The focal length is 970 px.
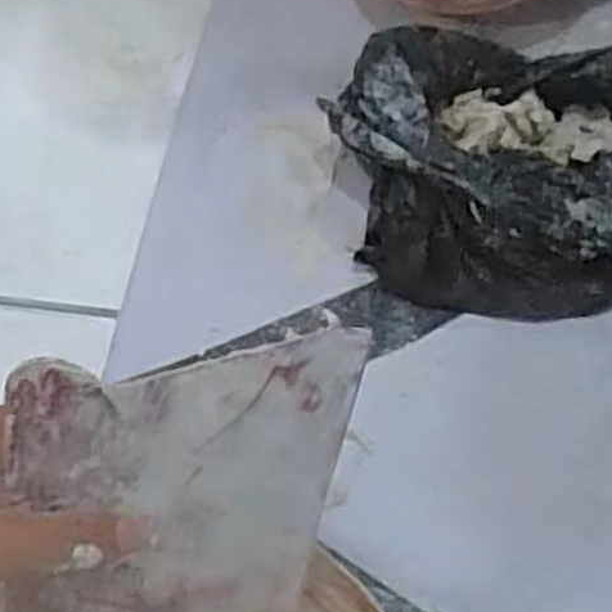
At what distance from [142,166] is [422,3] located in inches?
8.55

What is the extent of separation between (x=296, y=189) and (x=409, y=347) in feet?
0.432

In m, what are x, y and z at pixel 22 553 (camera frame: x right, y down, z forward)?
(-0.099, 0.087, 0.351)

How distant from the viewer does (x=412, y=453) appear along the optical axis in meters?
0.547

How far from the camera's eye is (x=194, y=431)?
1.162ft

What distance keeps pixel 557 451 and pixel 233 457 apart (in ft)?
0.811

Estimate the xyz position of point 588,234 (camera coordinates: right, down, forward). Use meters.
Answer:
(0.164, -0.041, 0.551)

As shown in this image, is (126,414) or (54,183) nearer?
(126,414)

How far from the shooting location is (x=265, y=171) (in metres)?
0.643

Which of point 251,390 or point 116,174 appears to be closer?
point 251,390

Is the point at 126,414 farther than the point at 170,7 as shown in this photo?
No

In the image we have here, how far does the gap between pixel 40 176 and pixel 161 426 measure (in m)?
0.350

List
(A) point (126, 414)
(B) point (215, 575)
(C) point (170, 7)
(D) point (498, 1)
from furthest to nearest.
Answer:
(C) point (170, 7)
(D) point (498, 1)
(B) point (215, 575)
(A) point (126, 414)

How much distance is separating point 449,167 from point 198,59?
236mm

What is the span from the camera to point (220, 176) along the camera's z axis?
644mm

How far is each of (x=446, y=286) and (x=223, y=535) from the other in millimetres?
246

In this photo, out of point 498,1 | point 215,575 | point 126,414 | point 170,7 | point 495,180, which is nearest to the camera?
point 126,414

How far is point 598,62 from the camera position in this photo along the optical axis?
60.3 centimetres

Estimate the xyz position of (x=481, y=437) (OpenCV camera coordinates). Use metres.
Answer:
(0.101, 0.076, 0.550)

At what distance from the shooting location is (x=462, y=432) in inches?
21.74

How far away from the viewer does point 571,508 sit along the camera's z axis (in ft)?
1.728

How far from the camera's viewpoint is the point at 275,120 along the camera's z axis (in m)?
0.665

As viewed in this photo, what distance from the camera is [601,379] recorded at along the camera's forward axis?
0.557m
